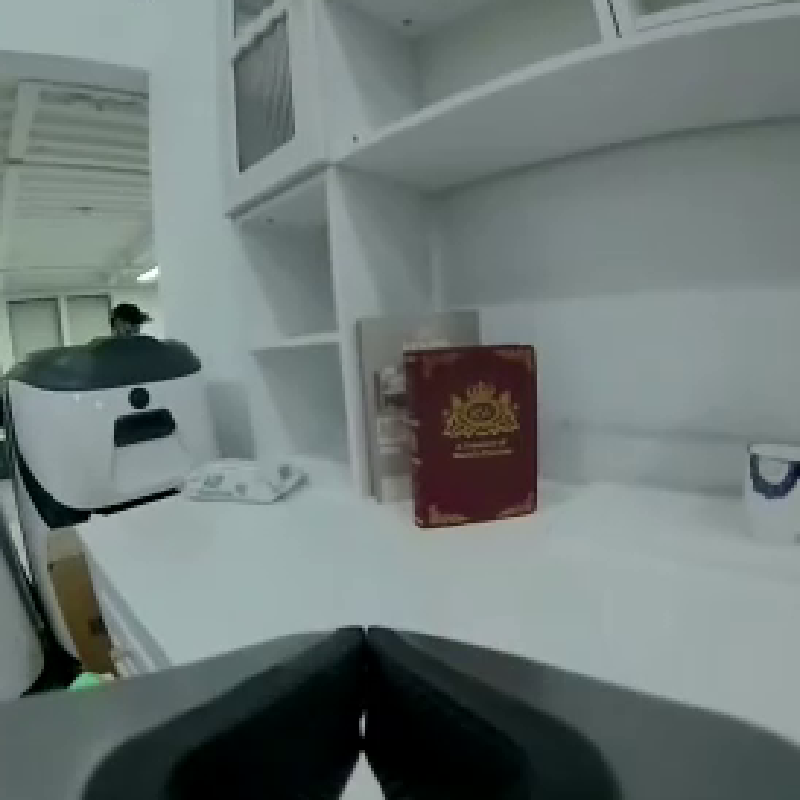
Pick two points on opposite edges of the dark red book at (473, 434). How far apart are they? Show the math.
Real size ≈ 16.2 cm
Edges: (409, 437), (535, 433)
Size in pixels = sqrt((535 - 409)^2 + (437 - 433)^2) = 126 px
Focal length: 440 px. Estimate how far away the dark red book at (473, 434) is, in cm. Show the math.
Depth = focal length * real size / size in pixels = 440 * 16.2 / 126 = 56.6 cm
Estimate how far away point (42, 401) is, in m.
0.951
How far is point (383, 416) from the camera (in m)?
0.635
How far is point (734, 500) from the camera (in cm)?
47.1
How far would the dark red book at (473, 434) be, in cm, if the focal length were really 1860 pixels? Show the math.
Depth = focal length * real size / size in pixels = 1860 * 16.2 / 126 = 239.1 cm
